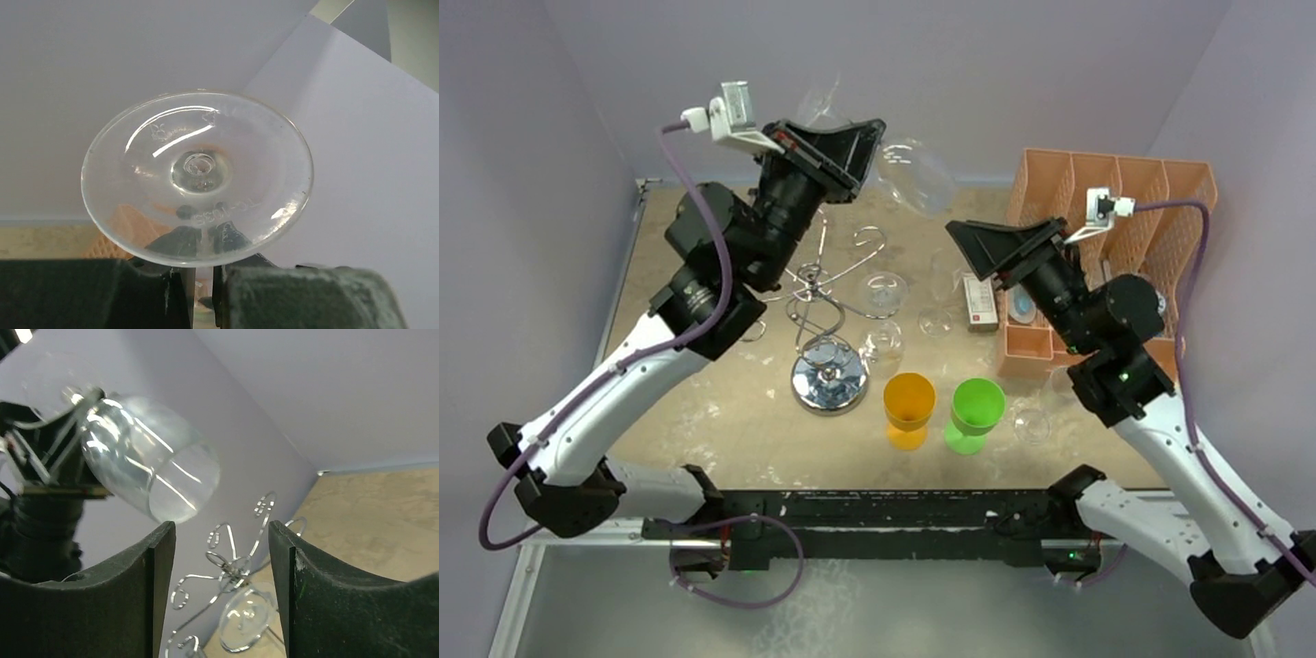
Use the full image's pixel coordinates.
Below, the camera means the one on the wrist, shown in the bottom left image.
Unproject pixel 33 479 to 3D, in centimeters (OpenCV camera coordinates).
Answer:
(-16.5, -1.6, 23.0)

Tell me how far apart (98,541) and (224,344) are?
26.92 inches

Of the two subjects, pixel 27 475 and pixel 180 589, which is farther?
pixel 180 589

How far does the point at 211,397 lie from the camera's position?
868 millimetres

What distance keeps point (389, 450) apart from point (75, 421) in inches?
30.32

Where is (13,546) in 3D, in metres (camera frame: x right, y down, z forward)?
(-0.209, 0.049, 0.264)

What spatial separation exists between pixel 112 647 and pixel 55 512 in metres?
0.226

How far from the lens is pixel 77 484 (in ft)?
0.759

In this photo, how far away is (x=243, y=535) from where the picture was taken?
0.916m

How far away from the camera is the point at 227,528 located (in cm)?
89.2

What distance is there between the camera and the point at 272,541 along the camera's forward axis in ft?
0.450

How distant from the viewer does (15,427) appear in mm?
263

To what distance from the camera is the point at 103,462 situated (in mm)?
189

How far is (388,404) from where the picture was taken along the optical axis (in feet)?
2.033

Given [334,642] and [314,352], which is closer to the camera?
[334,642]

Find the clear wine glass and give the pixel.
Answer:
[147, 466]

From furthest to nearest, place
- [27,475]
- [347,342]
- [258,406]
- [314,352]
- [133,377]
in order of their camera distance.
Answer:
1. [258,406]
2. [133,377]
3. [314,352]
4. [347,342]
5. [27,475]

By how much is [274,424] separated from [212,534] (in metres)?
0.447
